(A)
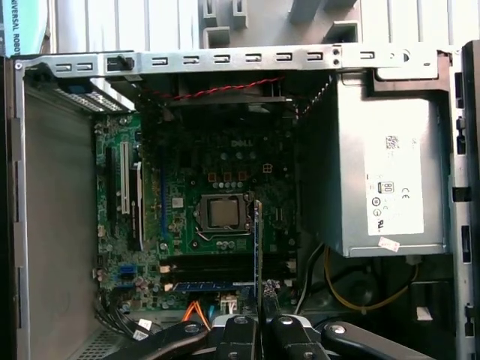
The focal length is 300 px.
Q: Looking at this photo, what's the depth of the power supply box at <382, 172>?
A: 0.222m
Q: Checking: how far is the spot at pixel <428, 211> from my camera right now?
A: 0.221m
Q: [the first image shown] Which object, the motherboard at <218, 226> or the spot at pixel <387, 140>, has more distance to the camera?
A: The motherboard at <218, 226>
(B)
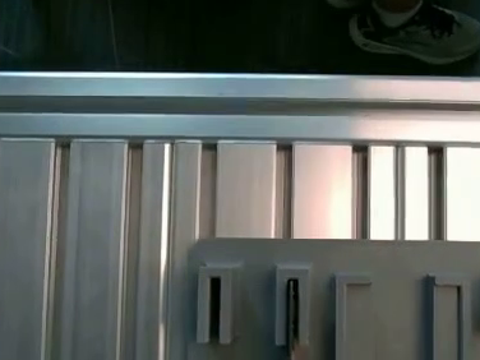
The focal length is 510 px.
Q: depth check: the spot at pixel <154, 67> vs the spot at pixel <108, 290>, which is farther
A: The spot at pixel <154, 67>
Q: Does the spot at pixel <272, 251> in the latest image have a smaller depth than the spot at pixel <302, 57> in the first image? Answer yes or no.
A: No
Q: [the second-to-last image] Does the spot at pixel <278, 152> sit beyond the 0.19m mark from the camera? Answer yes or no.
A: Yes
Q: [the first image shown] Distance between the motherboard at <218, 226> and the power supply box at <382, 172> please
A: 0.199m
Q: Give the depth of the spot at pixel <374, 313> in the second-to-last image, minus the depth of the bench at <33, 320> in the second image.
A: 0.100m
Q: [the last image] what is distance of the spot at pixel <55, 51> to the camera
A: 1.139m
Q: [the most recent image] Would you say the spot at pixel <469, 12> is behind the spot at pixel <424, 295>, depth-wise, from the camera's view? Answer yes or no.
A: Yes
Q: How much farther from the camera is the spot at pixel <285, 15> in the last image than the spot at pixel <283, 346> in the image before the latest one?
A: 1.000m
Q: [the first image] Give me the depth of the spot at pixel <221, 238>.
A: 0.363m
